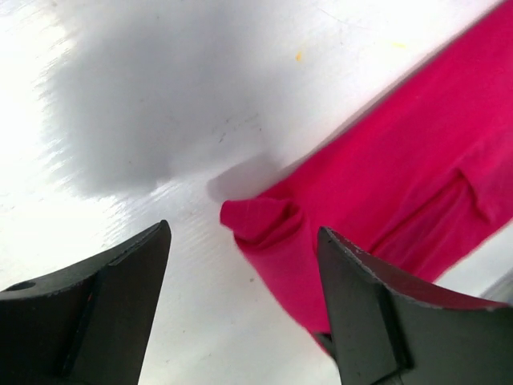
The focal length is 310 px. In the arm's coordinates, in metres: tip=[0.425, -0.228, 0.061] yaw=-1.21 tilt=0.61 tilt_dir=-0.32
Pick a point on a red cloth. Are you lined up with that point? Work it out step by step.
Red cloth: at (414, 184)
Where the gripper would land if lowered straight down: (215, 195)
Gap right in the image ≈ 0.161 m
Gap up in the image ≈ -0.015 m, ignoring height (the point only appears above the landing spot because of the viewpoint)
Image right, in the arm's axes = (cos(yaw), sin(yaw)) = (cos(-1.21), sin(-1.21)) = (0.353, -0.936)
Image up, in the arm's axes = (-sin(yaw), cos(yaw)) = (0.936, 0.353)
Move = gap right · image right + gap up · image up = 0.161 · (0.353, -0.936) + (-0.015) · (0.936, 0.353) = (0.043, -0.156) m
New position = tip + move = (0.425, -0.228) + (0.043, -0.156) = (0.468, -0.384) m
Length of the move = √(0.043² + (-0.156)²) = 0.162 m
Lined up (within 0.02 m)? 0.162 ≥ 0.02, so no
